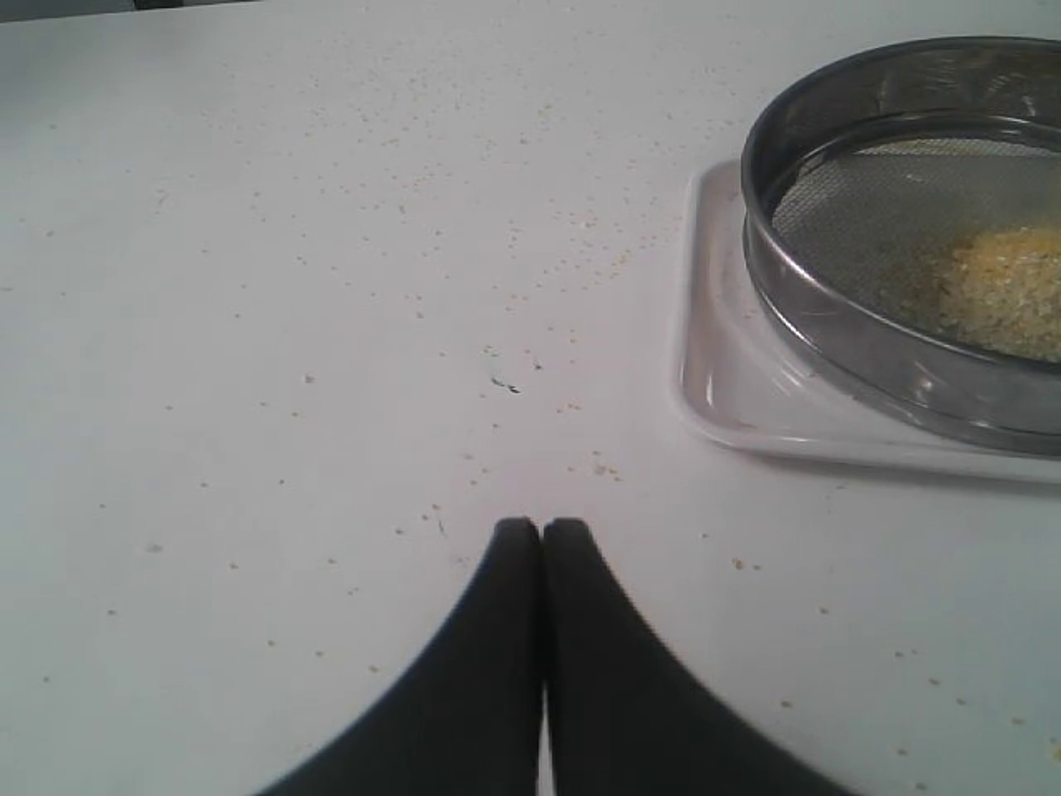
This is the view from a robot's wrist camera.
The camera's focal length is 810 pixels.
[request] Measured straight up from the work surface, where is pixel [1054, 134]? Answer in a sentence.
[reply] Measured up from the work surface, pixel [1054, 134] is at 2 centimetres.
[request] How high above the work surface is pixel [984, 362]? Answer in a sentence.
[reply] Relative to the work surface, the height of pixel [984, 362] is 5 centimetres.
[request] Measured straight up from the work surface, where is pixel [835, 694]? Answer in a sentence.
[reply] Measured up from the work surface, pixel [835, 694] is at 0 centimetres.
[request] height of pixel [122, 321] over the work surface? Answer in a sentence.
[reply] Pixel [122, 321] is 0 centimetres above the work surface.
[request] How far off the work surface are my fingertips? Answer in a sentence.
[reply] The tool tip's height over the work surface is 13 centimetres.
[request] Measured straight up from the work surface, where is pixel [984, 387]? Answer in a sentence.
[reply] Pixel [984, 387] is 4 centimetres above the work surface.
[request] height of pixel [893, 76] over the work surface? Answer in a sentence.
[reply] Relative to the work surface, the height of pixel [893, 76] is 5 centimetres.
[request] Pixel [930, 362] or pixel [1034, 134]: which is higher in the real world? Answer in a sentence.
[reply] The one that's higher is pixel [930, 362].
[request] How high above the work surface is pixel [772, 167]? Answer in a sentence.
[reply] Measured up from the work surface, pixel [772, 167] is at 3 centimetres.
